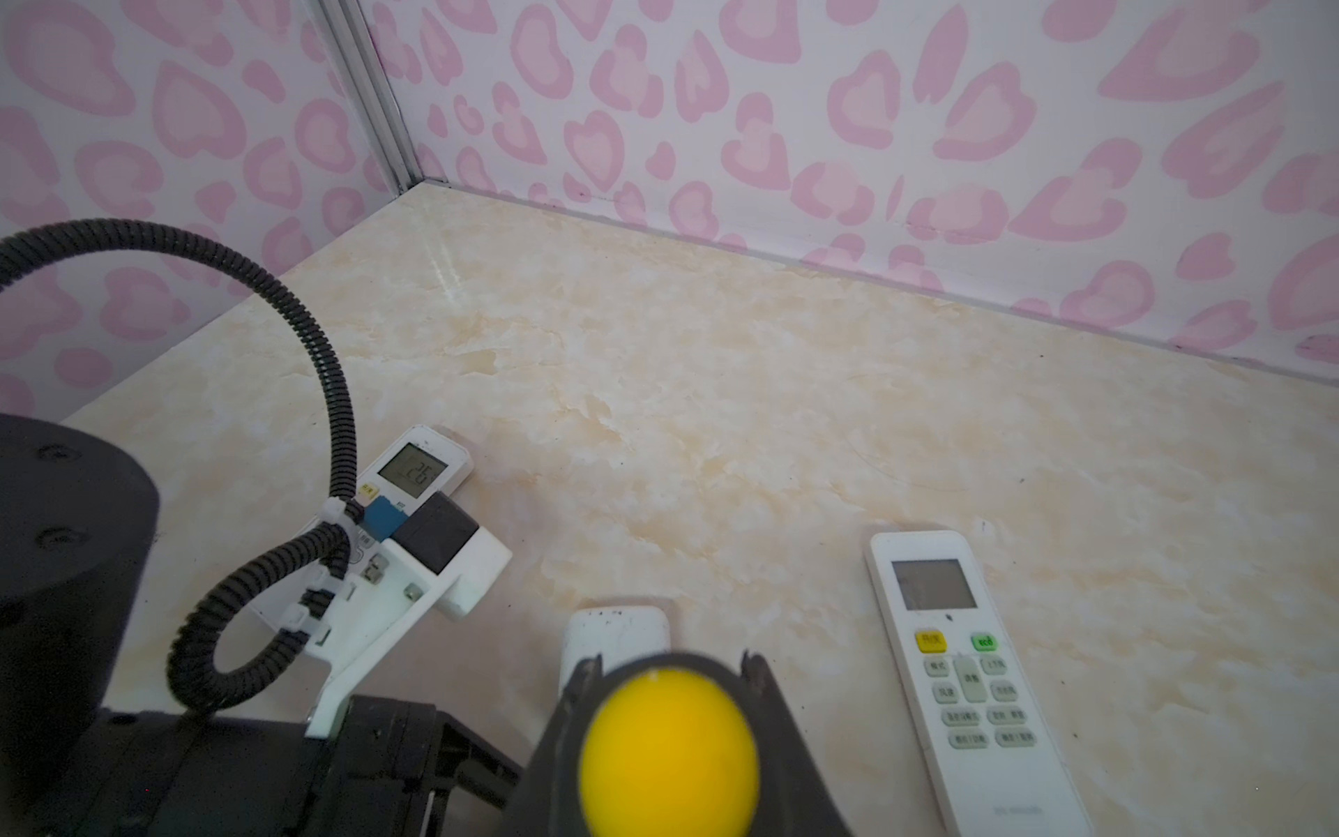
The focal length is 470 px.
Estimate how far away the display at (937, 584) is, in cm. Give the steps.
Actual size ≈ 3.7 cm
Edge pixels: (898, 586), (967, 583)
Size in pixels = √((967 - 898)² + (586 - 583)²) = 69 px
Distance from the camera = focal length · actual size / size in pixels = 470 · 3.7 / 69 = 25.2 cm
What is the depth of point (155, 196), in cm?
43.3
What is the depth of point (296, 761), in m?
0.141
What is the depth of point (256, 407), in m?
0.362
